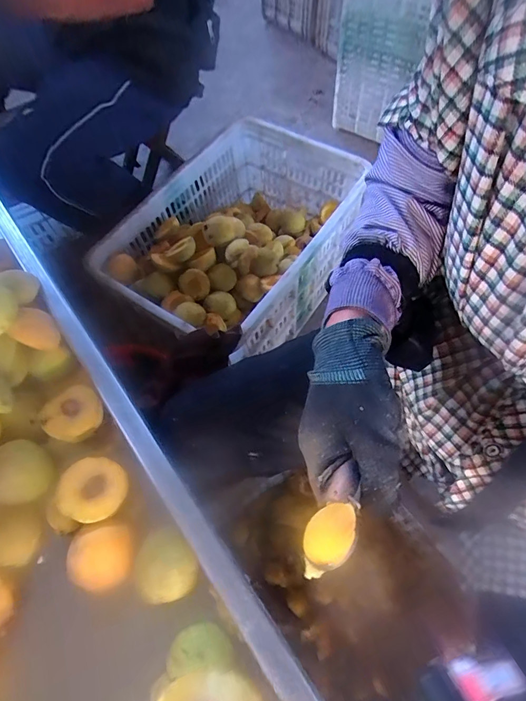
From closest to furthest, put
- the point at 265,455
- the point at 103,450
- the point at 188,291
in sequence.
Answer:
the point at 265,455
the point at 103,450
the point at 188,291

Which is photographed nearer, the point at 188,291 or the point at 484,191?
the point at 484,191

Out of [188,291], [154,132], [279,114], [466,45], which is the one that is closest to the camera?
[466,45]

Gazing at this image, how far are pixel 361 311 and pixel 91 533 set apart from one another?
12.01 inches

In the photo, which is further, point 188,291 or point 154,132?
point 154,132

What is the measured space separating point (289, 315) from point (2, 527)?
58.7 centimetres

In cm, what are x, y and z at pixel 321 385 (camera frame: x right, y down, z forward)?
(3.9, 2.3, 26.0)

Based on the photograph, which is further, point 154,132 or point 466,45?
point 154,132

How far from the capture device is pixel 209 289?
0.721 meters

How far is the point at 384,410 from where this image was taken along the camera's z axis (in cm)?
24.0

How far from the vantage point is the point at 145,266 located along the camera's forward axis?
0.744 m

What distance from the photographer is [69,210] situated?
29.92 inches

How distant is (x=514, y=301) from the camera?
0.253 metres

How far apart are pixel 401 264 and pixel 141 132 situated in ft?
2.611

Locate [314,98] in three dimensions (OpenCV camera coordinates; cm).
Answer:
(17.2, -83.6, 130.4)

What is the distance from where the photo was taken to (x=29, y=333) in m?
0.418

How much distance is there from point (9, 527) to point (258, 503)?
347mm

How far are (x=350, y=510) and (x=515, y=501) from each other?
0.702ft

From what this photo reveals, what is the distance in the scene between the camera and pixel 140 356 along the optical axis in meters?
0.685

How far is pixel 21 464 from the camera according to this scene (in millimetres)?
378

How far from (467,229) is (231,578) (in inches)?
12.47

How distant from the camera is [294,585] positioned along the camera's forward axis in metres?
0.569

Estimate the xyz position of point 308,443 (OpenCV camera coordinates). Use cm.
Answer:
(2.9, 6.0, 25.3)
